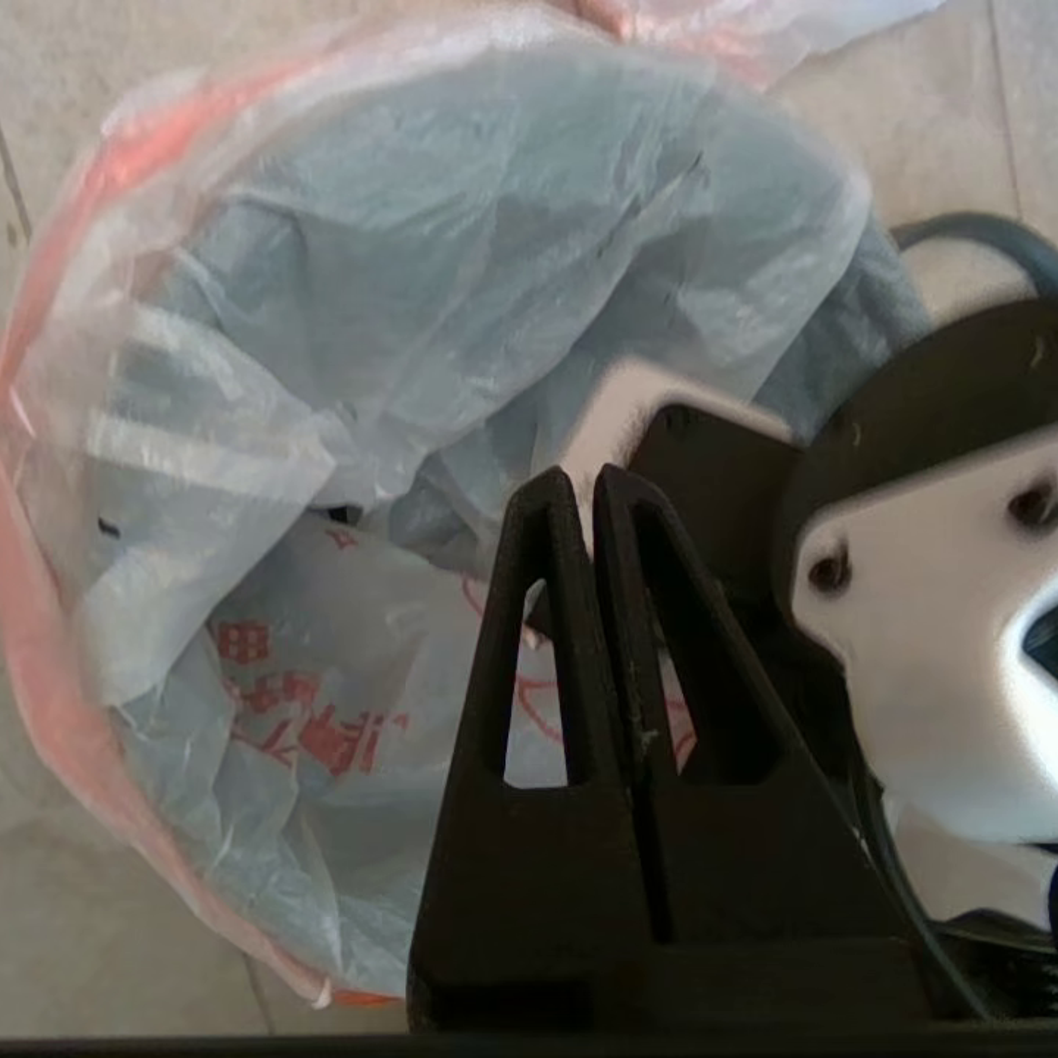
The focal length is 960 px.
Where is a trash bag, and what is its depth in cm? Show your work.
Pixel: (470, 203)
Edge pixels: (72, 788), (650, 53)
Span in the image = sqrt((650 - 72)^2 + (788 - 53)^2) = 935 px
True span ≈ 21.9 cm
Depth = focal length * true span / span in the image = 960 * 21.9 / 935 = 22.5 cm
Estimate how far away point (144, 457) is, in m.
0.19
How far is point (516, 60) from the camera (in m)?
0.21
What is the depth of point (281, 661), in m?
0.26
